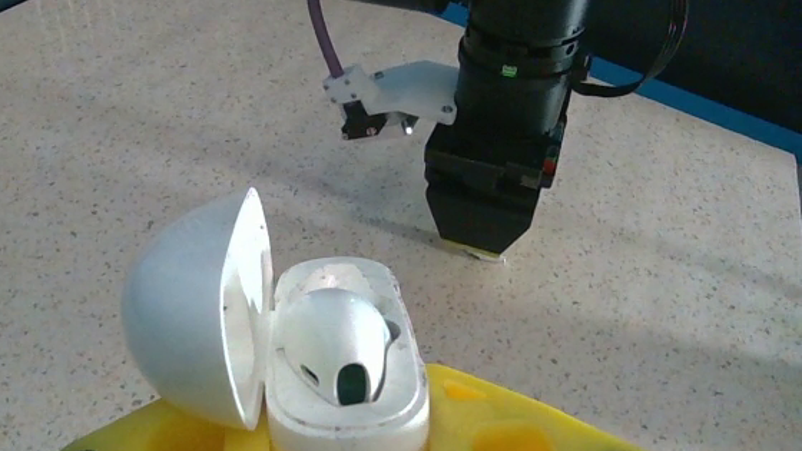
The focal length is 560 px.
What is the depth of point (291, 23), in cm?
56.4
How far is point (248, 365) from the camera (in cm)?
6.7
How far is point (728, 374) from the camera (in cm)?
34.4
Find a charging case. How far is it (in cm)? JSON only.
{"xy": [202, 307], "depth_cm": 6.0}
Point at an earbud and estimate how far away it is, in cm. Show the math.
Pixel: (335, 338)
Edge pixels: (296, 300), (381, 386)
Apparent span = sqrt((381 - 296)^2 + (386 - 300)^2) = 121 px
True span: about 1.5 cm
Depth = focal length * true span / apparent span = 560 * 1.5 / 121 = 6.9 cm
